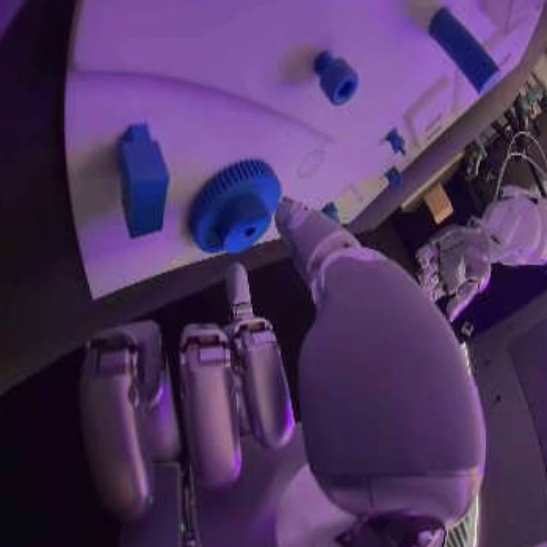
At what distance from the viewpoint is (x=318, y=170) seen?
0.565 feet

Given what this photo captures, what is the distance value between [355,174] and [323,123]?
115 mm

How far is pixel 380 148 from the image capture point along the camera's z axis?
196 millimetres

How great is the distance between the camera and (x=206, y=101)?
7.3cm

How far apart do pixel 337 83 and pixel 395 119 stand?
0.459ft

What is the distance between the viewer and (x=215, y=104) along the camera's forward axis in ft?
0.251

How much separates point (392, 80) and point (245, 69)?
108 mm

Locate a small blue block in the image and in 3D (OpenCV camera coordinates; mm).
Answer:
[143, 177], at (-41, -25, 58)

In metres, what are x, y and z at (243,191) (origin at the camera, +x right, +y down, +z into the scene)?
(-0.017, -0.037, 0.118)

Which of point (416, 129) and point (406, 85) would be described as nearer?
point (406, 85)

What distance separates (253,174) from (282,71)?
1.86 inches

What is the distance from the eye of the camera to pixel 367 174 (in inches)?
9.39

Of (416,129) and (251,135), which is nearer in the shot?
(251,135)

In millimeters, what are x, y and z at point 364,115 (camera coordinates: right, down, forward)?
(65, -97, 135)

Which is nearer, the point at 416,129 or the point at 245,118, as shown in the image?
the point at 245,118

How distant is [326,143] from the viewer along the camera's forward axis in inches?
5.71

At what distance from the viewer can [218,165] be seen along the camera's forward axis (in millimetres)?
106

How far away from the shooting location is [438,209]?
5.117 ft
